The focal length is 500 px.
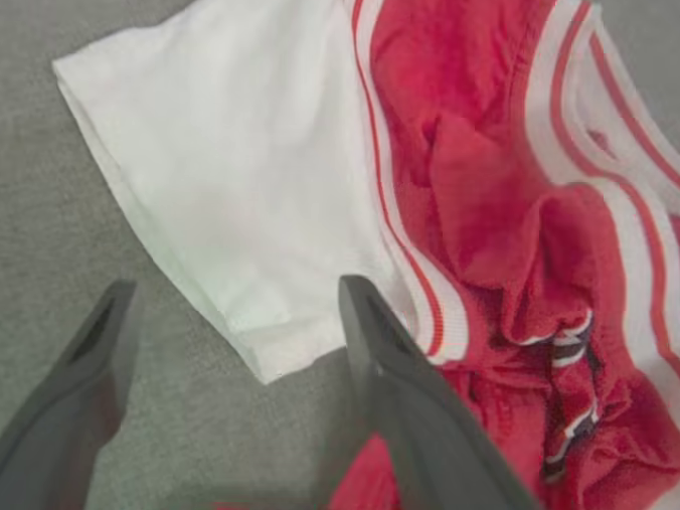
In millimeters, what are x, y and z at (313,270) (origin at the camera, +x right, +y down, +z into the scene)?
(-11, 6, 192)

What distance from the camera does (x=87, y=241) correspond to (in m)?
0.163

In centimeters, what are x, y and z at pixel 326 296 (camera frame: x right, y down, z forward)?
(-0.6, 1.5, 19.1)

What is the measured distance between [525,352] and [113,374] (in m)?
0.157

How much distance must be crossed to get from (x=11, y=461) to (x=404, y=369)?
0.190ft

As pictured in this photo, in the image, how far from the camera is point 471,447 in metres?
0.072

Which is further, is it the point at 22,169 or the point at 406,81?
the point at 406,81

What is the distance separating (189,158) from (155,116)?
0.072 ft

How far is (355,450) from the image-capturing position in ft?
0.625

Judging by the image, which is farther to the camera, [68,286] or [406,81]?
[406,81]

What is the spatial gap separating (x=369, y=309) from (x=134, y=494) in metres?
0.116

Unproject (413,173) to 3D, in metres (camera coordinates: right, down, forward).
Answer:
(0.031, -0.035, 0.221)

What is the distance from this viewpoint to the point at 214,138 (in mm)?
192

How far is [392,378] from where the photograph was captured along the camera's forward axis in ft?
0.271

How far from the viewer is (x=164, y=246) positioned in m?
0.175

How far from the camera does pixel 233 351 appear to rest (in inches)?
6.97

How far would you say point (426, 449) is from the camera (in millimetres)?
73

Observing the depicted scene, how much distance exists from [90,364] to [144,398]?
95 millimetres

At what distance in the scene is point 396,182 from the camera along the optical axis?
213 millimetres

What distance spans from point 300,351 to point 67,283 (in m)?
0.086
